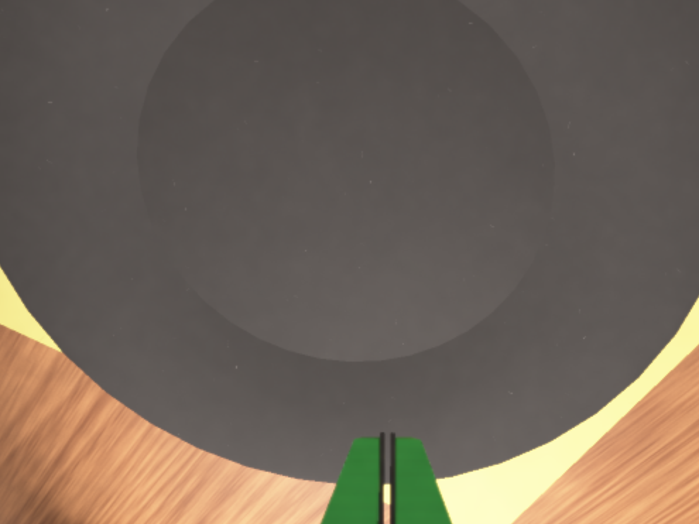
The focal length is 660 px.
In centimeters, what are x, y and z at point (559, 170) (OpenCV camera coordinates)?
(7.3, -3.2, 22.7)

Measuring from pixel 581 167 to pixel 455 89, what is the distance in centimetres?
5.0

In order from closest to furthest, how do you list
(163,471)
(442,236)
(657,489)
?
1. (442,236)
2. (657,489)
3. (163,471)

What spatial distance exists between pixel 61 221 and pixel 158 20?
0.271 feet

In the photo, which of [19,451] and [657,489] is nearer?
[657,489]

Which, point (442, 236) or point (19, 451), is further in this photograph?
point (19, 451)

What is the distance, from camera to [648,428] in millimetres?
280

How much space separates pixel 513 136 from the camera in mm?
224

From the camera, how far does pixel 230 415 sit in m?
0.284

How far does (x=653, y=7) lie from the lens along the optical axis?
190mm

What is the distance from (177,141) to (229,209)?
1.18 inches

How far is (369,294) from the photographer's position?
0.260 m

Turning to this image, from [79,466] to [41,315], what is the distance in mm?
106

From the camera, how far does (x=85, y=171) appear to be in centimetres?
24.4

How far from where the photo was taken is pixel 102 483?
336 mm

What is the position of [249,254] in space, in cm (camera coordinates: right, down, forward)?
(-3.8, -0.3, 25.8)

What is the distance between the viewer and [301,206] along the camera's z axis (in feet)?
0.808
